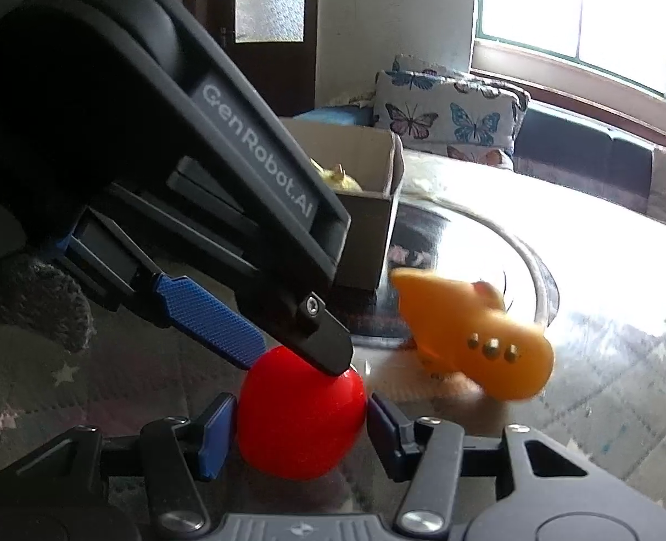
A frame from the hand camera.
### Range to pixel (157,439)?
Around 7.9 centimetres

### Would pixel (511,89) be farther from the viewpoint than pixel (527,438)? True or false?
True

### Distance from pixel (527,438) to pixel (118,459)?
Around 9.6 centimetres

### What's the depth of pixel (439,83) in this frame?
Around 148.5 centimetres

